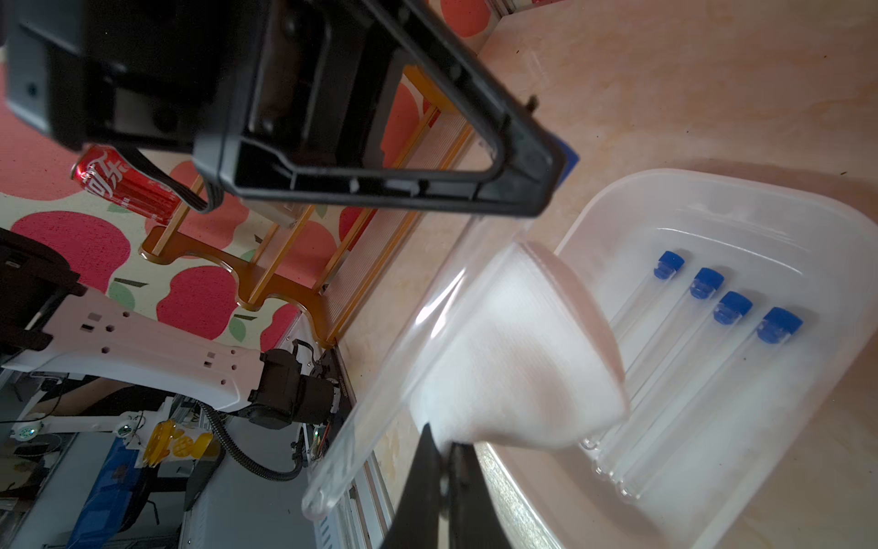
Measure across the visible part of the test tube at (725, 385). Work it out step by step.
Actual size ≈ 16.0 cm
Edges: (624, 499), (791, 313)
Size in pixels = sqrt((791 - 624)^2 + (499 - 313)^2) = 250 px
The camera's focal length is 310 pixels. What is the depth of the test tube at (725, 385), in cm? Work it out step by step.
Distance from the camera = focal length * actual size / size in pixels = 310 * 16.0 / 250 = 19.8 cm
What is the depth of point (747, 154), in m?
0.257
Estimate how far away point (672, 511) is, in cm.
20.2
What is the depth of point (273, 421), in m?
0.414
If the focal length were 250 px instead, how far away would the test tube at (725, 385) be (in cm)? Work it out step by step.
Distance from the camera = focal length * actual size / size in pixels = 250 * 16.0 / 250 = 16.0 cm
